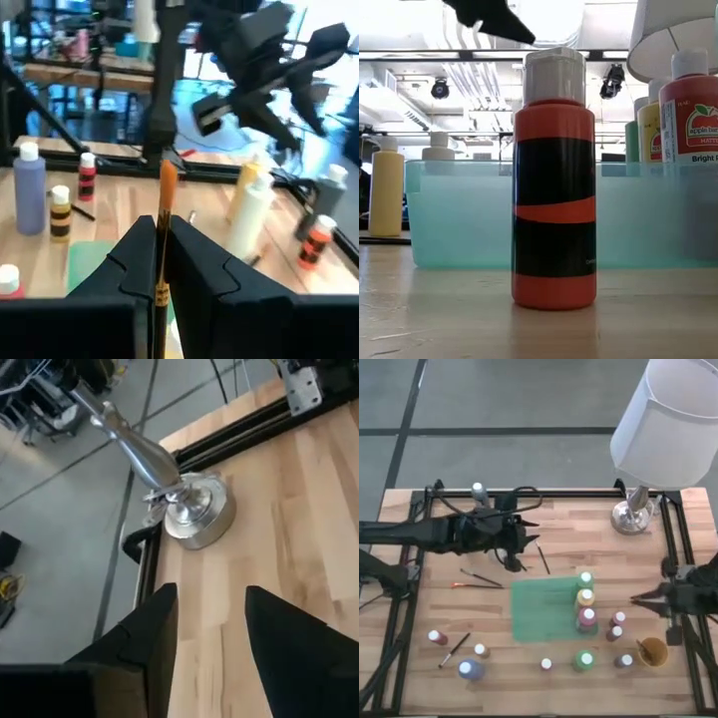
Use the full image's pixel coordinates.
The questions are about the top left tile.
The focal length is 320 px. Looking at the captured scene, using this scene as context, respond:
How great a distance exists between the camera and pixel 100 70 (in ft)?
5.38

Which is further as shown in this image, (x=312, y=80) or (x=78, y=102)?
(x=78, y=102)

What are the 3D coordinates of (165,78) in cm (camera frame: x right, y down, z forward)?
(-3.3, -22.0, 70.4)

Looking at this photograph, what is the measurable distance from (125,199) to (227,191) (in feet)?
0.86

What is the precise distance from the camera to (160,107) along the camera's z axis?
0.72 meters

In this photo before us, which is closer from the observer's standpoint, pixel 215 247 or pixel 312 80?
pixel 215 247

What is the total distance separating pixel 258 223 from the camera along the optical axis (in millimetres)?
573

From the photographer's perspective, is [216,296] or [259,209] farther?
[259,209]

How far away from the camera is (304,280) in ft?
1.94

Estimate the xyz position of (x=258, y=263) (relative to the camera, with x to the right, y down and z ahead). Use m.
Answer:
(0.138, 0.151, 0.608)

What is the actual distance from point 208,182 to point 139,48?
1555 mm

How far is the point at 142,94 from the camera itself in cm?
171.2

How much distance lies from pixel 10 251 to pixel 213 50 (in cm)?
43.2

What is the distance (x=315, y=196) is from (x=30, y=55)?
5.535 ft

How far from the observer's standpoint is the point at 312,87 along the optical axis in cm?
37.0

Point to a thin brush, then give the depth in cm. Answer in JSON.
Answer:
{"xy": [167, 214], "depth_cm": 9.9}

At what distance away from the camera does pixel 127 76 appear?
1.71 metres

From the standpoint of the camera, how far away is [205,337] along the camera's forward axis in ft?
0.23
